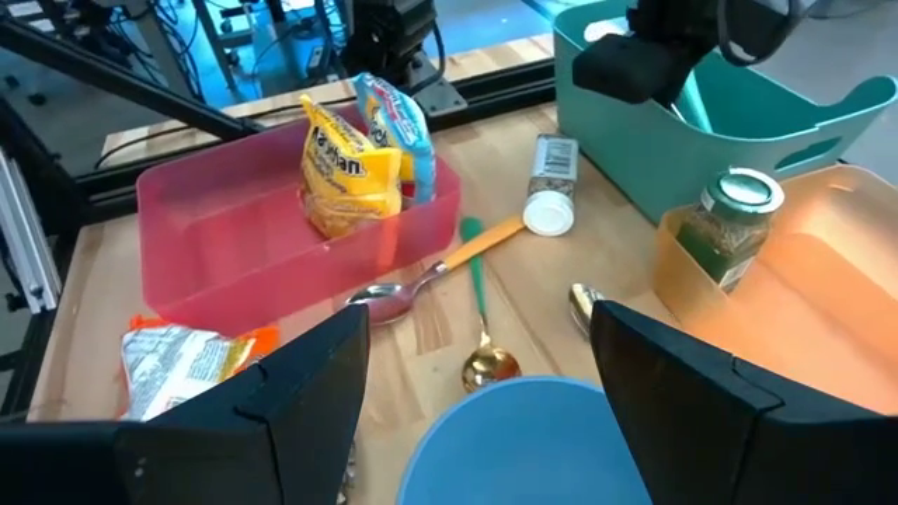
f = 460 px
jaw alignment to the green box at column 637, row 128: Right: 150 mm, up: 15 mm
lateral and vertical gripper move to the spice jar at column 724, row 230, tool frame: Right: 168 mm, down: 37 mm
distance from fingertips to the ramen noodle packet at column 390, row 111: 313 mm
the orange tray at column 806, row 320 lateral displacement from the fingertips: Right: 263 mm
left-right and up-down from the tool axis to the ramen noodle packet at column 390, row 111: Left: 59 mm, up: 28 mm
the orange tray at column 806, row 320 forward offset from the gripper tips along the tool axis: 209 mm
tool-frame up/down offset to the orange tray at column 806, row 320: Down: 117 mm
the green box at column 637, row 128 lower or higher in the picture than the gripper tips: Higher
